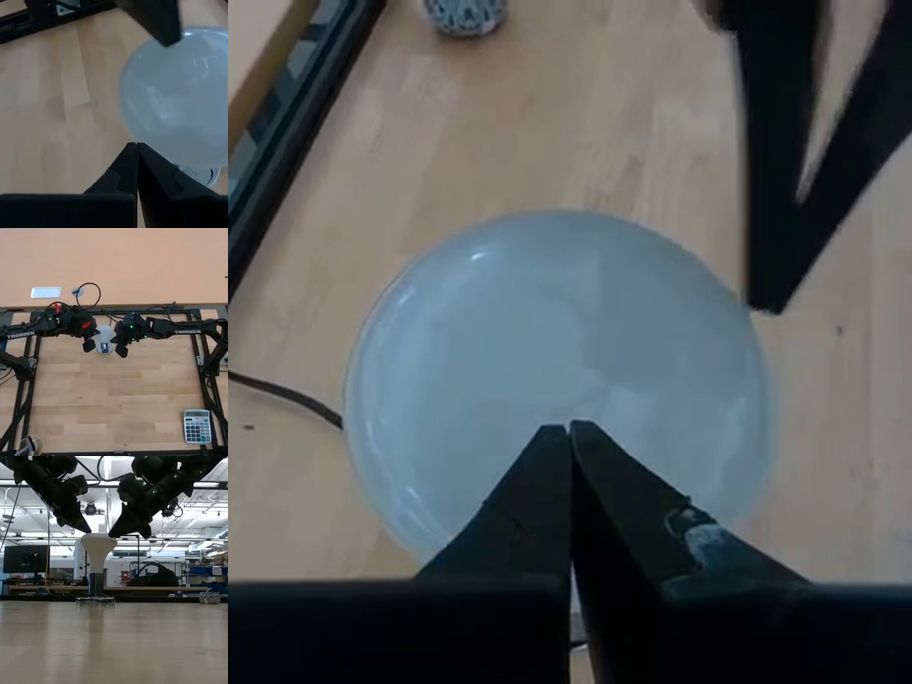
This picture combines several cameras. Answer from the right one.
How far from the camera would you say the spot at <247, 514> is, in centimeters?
29.1 cm from the camera.
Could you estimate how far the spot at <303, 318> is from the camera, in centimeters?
About 33.8 cm.
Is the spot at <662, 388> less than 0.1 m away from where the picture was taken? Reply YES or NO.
NO
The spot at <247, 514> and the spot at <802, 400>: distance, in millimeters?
That's roughly 280 mm.
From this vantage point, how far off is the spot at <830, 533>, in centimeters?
Roughly 28.3 cm.
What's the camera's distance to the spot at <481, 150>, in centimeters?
39.0 cm or so.
